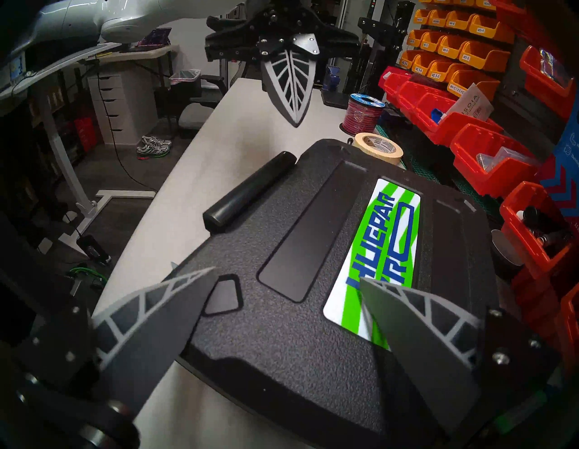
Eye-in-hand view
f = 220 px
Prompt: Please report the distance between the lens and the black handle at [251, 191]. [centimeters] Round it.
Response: 16

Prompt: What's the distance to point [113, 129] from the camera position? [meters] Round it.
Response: 1.83

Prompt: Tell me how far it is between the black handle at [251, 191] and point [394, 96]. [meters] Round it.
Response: 0.55

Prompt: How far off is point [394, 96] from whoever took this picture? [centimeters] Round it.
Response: 52

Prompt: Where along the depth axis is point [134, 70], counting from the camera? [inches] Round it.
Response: 65

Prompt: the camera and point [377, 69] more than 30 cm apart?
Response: Yes

